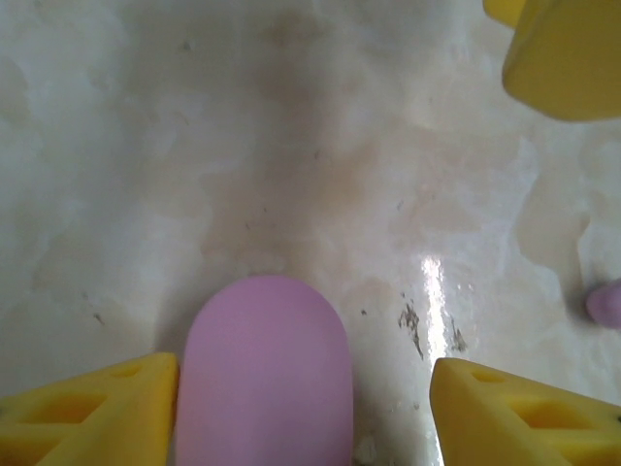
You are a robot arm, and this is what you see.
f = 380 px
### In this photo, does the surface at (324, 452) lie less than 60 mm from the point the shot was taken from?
No

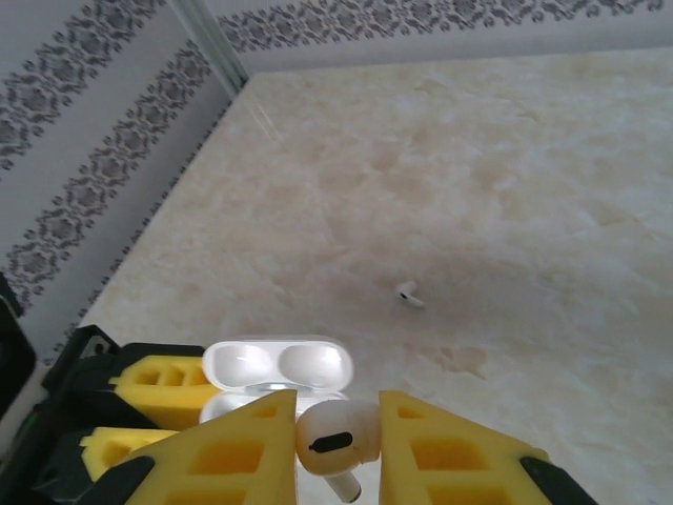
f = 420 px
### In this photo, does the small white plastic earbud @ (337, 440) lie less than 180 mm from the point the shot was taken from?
Yes

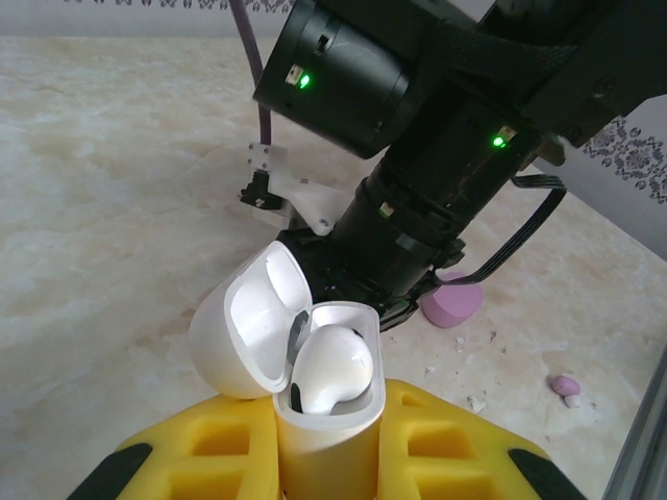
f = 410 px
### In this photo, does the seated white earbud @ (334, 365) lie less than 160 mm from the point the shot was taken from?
Yes

